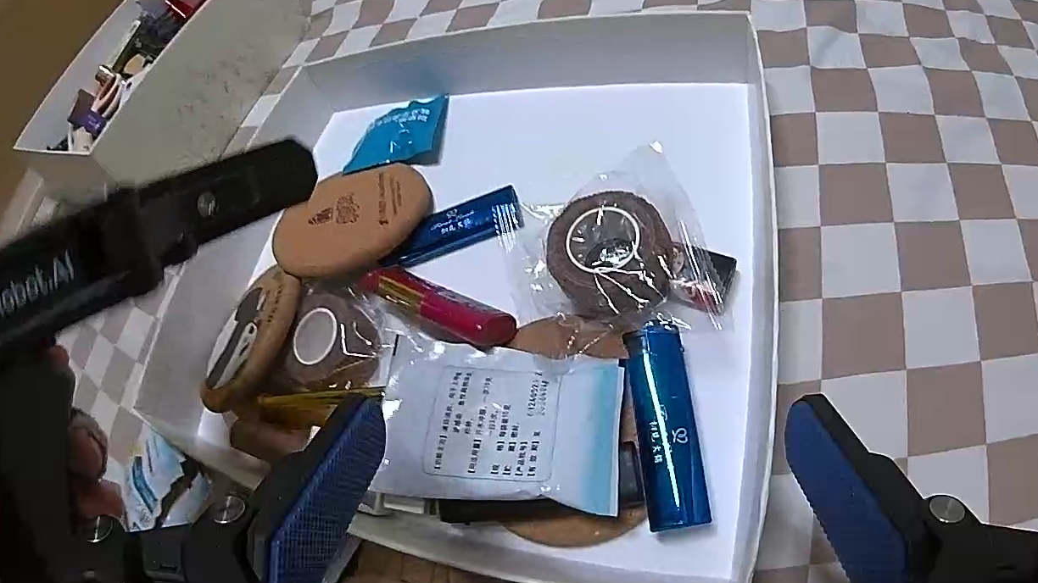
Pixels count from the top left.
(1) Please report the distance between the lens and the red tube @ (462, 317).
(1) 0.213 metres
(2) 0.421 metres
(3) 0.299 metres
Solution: 1
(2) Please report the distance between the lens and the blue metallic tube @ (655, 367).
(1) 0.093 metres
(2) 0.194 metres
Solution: 2
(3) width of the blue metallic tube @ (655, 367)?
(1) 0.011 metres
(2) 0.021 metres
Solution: 2
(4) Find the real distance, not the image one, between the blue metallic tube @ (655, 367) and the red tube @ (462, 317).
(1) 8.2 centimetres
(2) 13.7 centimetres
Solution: 1
